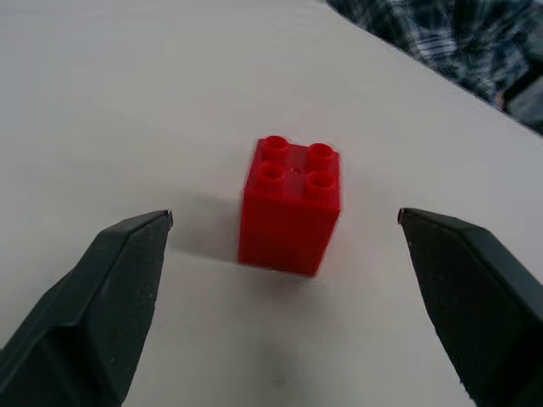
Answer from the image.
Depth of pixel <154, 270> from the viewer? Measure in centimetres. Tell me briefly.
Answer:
Looks like 8.7 centimetres.
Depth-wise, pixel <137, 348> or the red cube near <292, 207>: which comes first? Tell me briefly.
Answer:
Pixel <137, 348>, it seems.
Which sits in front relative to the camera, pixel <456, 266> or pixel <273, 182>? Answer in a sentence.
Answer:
Pretty sure it's pixel <456, 266>.
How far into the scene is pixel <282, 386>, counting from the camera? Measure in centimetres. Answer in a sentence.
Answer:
It's roughly 10.1 centimetres from the lens.
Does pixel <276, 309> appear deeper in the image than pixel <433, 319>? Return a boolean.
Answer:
true
